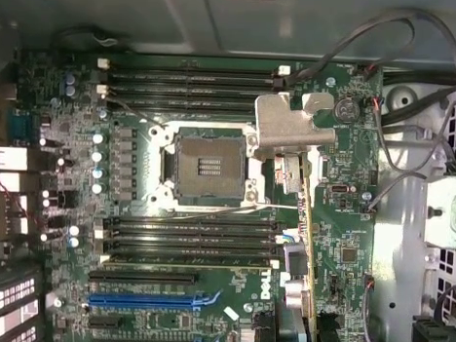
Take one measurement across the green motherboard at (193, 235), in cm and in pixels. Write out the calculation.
Real size ≈ 27.3 cm
Opposite edges: (52, 232), (372, 239)
Apparent size = √((372 - 52)² + (239 - 232)²) = 320 px
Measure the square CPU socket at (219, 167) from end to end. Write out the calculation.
Real size ≈ 5.8 cm
Opposite edges: (175, 166), (244, 168)
Apparent size = √((244 - 175)² + (168 - 166)²) = 69 px
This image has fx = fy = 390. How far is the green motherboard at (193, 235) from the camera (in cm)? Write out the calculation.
Distance = focal length × real size / apparent size = 390 × 27.3 / 320 = 33.3 cm
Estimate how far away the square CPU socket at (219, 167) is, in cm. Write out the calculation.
Distance = focal length × real size / apparent size = 390 × 5.8 / 69 = 32.8 cm
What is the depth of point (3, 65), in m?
0.266
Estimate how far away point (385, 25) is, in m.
0.243
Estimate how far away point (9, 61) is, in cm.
26.9
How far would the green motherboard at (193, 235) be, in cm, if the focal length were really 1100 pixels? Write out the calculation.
Distance = focal length × real size / apparent size = 1100 × 27.3 / 320 = 93.8 cm
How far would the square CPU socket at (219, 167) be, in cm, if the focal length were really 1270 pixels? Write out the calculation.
Distance = focal length × real size / apparent size = 1270 × 5.8 / 69 = 106.8 cm
